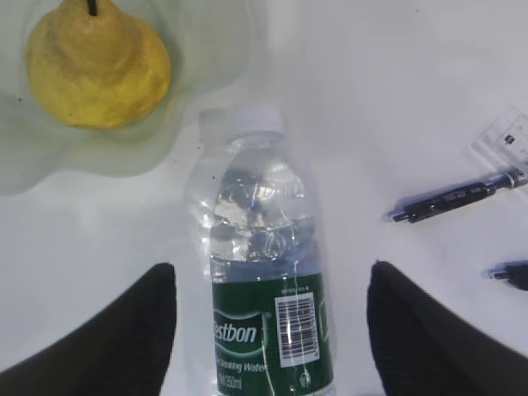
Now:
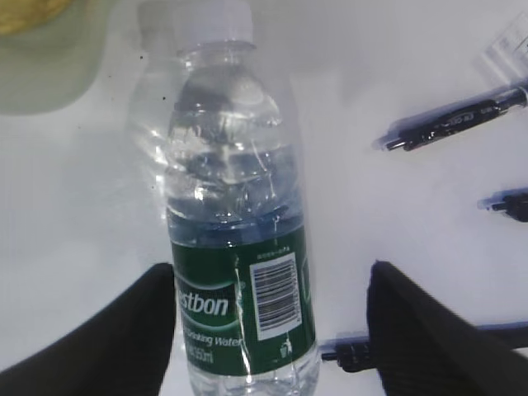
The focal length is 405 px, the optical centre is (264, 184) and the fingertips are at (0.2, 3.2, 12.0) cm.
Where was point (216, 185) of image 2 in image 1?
[250, 233]
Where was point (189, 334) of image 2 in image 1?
[221, 364]
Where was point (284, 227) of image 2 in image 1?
[304, 270]
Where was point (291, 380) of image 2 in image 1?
out of view
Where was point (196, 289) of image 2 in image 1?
[230, 319]
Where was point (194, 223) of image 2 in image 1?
[230, 262]
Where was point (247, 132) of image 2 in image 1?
[275, 193]
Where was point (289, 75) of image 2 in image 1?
[312, 162]
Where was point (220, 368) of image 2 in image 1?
[247, 393]
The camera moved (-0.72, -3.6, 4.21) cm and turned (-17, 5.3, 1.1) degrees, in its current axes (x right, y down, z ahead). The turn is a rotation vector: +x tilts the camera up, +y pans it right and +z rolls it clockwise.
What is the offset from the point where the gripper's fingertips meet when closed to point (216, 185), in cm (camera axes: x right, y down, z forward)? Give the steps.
In image 1: (250, 233)
Lens distortion: small
Corrected for the turn = (250, 233) rotated by (17, -5.3, -1.1) degrees = (212, 112)
Parallax in y = 112 - 185 = -73 px
Pixels from centre = 112 - 184 = -72 px
Depth = (focal length · move down - pixels from centre · move ahead) / parallax = (405 · (-3.6) - (-72) · 4.21) / (-73) = (-1458 - (-303.12)) / (-73) = -1154.88 / (-73) = 15.8 cm
Right of the camera = (x - centre x) · depth / focal length = (216 - 264) · 15.8 / 405 = -1.9 cm
Down from the camera = (y - centre y) · depth / focal length = (185 - 184) · 15.8 / 405 = 0.0 cm
From the fingertips = (right, down, depth) - fingertips = (-1.9, 0.0, 15.8) - (0.2, 3.2, 12.0) = (-2.1, -3.2, 3.8) cm
Between the fingers? no
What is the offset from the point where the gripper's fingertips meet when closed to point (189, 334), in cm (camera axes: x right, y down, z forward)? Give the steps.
In image 1: (221, 364)
Lens distortion: small
Corrected for the turn = (221, 364) rotated by (17, -5.3, -1.1) degrees = (190, 236)
Parallax in y = 236 - 334 = -98 px
Pixels from centre = 236 - 184 = 52 px
Depth = (focal length · move down - pixels from centre · move ahead) / parallax = (405 · (-3.6) - 52 · 4.21) / (-98) = (-1458 - 218.92) / (-98) = -1676.92 / (-98) = 17.1 cm
Right of the camera = (x - centre x) · depth / focal length = (189 - 264) · 17.1 / 405 = -3.2 cm
Down from the camera = (y - centre y) · depth / focal length = (334 - 184) · 17.1 / 405 = 6.3 cm
From the fingertips = (right, down, depth) - fingertips = (-3.2, 6.3, 17.1) - (0.2, 3.2, 12.0) = (-3.4, 3.1, 5.1) cm
Between the fingers? no
